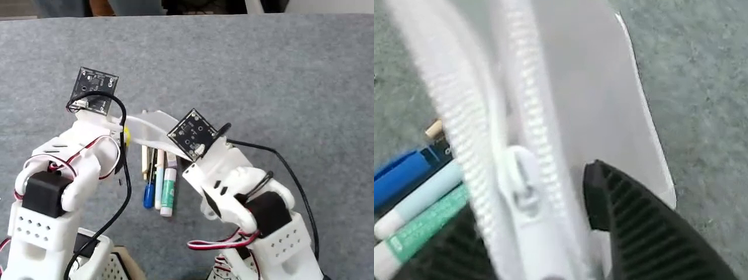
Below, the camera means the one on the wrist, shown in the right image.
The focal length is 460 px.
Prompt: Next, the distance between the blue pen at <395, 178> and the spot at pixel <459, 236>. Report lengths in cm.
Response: 15.2 cm

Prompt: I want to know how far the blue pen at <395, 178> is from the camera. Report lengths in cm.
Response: 24.2 cm

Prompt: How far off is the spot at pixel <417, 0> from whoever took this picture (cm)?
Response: 9.5 cm

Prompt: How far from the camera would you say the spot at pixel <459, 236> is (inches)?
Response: 4.0 in

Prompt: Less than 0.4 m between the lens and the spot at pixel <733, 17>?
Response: yes

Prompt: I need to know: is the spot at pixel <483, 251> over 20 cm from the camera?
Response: no

